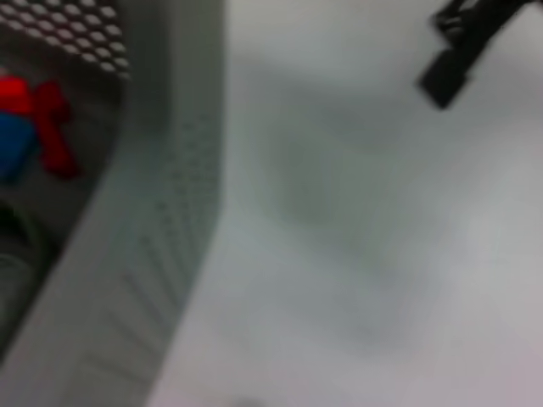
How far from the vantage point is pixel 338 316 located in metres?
0.250

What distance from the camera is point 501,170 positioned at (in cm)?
28.5

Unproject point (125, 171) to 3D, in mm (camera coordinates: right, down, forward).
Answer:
(-26, -7, 96)

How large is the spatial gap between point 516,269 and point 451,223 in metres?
0.038

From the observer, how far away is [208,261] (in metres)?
0.258

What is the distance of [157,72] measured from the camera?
0.266ft

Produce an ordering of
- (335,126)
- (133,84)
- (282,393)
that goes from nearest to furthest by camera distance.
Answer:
(133,84) → (282,393) → (335,126)

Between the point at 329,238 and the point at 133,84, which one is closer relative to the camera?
the point at 133,84

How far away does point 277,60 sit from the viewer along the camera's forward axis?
306mm

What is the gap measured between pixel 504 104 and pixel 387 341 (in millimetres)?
157

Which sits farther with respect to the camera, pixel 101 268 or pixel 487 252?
pixel 487 252

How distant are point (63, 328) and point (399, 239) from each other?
0.205 metres

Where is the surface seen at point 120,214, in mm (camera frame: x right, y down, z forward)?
(-27, 1, 96)

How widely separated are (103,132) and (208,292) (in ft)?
0.335

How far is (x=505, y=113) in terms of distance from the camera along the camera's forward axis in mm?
300

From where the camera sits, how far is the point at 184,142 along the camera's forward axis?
5.22 inches

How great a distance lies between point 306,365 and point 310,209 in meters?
0.079

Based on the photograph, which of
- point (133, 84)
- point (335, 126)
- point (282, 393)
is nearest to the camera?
point (133, 84)

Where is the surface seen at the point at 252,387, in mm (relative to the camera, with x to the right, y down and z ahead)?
(-6, 83, 237)

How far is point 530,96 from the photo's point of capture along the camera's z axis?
0.305 metres

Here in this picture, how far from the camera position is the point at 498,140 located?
0.959 ft

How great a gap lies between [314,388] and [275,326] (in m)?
0.033
